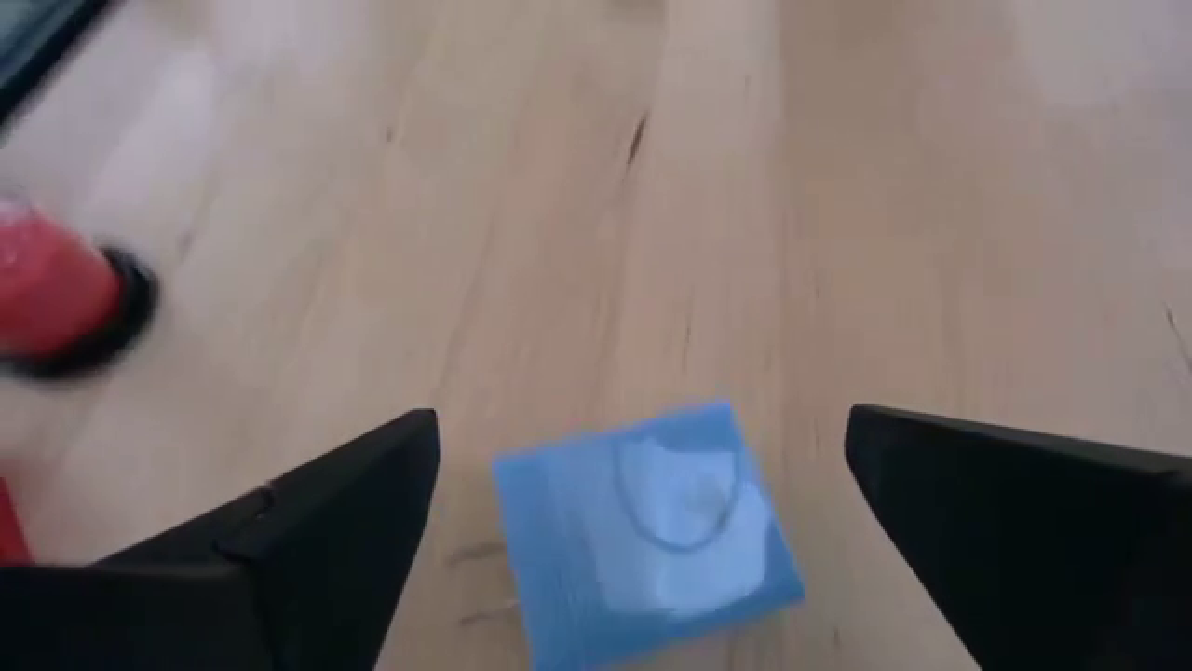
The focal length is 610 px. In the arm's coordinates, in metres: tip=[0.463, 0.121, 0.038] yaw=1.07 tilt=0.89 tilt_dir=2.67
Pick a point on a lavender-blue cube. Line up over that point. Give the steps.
Lavender-blue cube: pixel (649, 528)
Where the gripper would land: (646, 475)
Offset right in the image ≈ 0.000 m
Offset up in the image ≈ -0.011 m
Image right, in the arm's axes = (cos(yaw), sin(yaw)) = (cos(1.07), sin(1.07)) = (0.480, 0.877)
Image up, in the arm's axes = (-sin(yaw), cos(yaw)) = (-0.877, 0.480)
Move = offset right × image right + offset up × image up = 0.000 × (0.480, 0.877) + (-0.011) × (-0.877, 0.480) = (0.010, -0.005) m
Target = tip + move = (0.463, 0.121) + (0.010, -0.005) = (0.473, 0.116) m
Distance to move = √(0.010² + (-0.005)²) = 0.011 m
Lined up to begin with (within 0.02 m)? 0.011 < 0.02, so yes
